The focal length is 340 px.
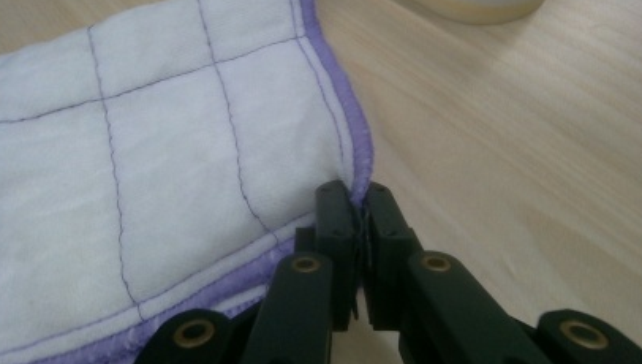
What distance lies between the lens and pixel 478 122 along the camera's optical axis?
0.430 feet

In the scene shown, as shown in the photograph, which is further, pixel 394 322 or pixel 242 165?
pixel 242 165

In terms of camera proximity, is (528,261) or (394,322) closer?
(394,322)

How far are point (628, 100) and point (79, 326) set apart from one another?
0.197 metres

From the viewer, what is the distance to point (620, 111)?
0.130 m

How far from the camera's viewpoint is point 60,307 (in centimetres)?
9.0

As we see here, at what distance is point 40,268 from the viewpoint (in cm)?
9.6

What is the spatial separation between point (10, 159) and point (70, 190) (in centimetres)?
3.3

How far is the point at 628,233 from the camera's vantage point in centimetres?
11.2

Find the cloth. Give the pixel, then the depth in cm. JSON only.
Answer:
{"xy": [141, 154], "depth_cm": 11.7}

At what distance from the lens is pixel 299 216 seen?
0.096m

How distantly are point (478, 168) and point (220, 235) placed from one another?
91 mm

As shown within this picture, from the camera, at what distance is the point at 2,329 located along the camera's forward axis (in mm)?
90

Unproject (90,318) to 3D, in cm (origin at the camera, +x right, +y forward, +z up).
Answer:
(-6.0, 8.8, -3.6)

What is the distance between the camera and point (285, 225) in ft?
0.311

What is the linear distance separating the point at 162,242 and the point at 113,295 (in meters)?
0.018

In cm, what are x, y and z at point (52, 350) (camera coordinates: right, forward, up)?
(-6.8, 8.6, -4.3)

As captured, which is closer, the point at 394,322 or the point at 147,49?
the point at 394,322
